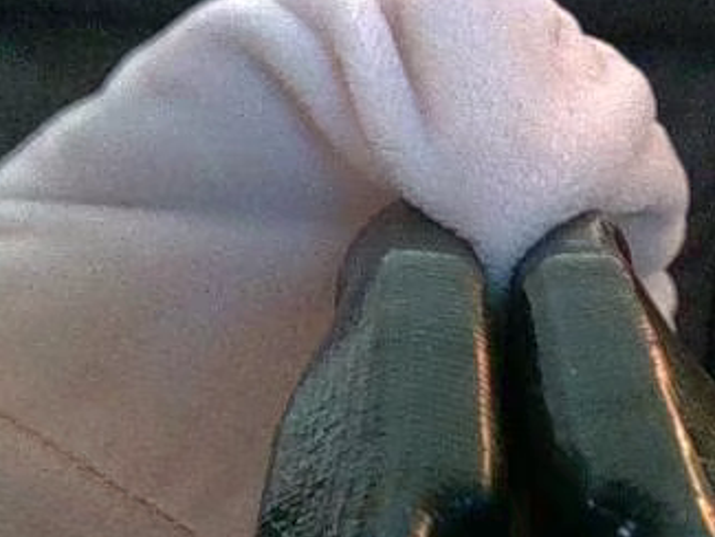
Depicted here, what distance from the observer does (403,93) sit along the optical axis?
90mm

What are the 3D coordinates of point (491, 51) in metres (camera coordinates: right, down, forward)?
(0.014, -0.022, 0.089)

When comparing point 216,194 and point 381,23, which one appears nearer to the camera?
point 381,23

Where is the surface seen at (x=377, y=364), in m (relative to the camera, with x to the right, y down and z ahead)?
(0.002, 0.007, 0.064)

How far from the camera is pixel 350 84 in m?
0.097

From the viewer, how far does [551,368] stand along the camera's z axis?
0.212 ft

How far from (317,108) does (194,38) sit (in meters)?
0.026

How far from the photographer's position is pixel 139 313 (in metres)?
0.123

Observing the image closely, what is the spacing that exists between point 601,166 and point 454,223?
0.018 metres

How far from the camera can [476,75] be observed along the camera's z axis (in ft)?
0.288

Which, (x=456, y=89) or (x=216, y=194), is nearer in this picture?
(x=456, y=89)

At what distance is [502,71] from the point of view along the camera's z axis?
88mm

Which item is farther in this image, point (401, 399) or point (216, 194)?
point (216, 194)

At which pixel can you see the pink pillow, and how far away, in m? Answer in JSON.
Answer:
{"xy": [447, 82], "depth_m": 0.088}

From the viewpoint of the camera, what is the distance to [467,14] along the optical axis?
0.091 metres

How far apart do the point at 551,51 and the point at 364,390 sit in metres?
0.048

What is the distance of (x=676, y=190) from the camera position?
11.5cm
